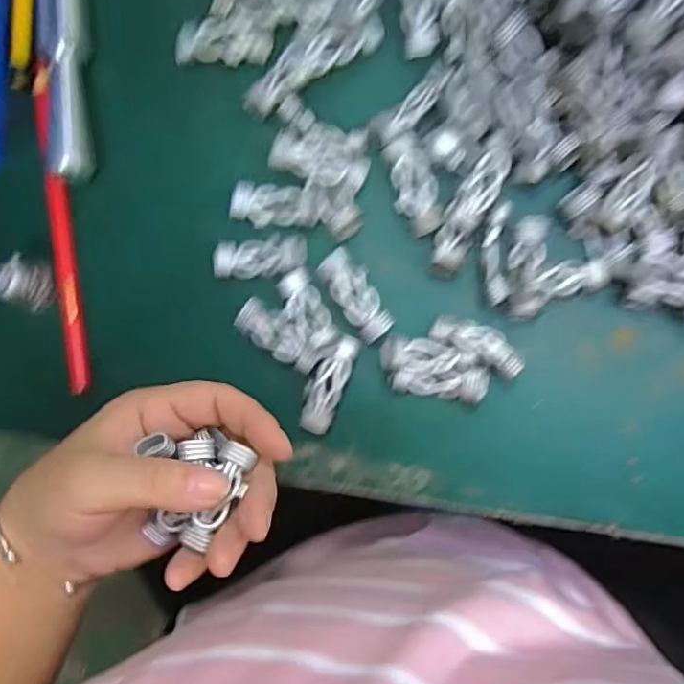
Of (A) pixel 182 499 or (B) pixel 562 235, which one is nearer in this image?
(A) pixel 182 499

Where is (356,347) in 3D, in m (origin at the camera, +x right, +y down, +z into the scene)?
(0.007, 0.004, 0.287)

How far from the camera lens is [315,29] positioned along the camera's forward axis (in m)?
0.292

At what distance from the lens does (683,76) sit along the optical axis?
26.2 centimetres

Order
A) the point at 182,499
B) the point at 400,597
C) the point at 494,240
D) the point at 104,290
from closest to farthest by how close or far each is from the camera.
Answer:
the point at 182,499, the point at 400,597, the point at 494,240, the point at 104,290

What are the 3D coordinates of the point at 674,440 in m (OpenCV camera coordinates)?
(0.161, 0.049, 0.280)

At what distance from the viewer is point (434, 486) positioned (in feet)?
0.941

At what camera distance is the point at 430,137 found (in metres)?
0.287

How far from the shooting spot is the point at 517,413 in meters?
0.286

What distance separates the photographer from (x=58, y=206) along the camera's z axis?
0.306 m

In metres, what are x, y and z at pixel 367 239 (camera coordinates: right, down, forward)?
(0.012, -0.048, 0.293)

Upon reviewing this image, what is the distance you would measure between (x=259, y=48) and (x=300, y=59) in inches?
0.92

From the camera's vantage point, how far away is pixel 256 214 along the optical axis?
0.299 meters

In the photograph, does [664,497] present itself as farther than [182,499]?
Yes

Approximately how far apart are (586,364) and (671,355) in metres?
0.039

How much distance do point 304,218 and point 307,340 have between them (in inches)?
2.34

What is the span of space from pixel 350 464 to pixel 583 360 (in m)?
0.124

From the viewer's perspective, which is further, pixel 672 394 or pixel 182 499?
pixel 672 394

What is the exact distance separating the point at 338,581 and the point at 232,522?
0.066 m

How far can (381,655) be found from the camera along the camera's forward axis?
0.205m

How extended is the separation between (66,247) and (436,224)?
191 millimetres

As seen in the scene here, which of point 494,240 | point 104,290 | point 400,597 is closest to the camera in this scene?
point 400,597

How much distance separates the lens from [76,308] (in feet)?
1.000
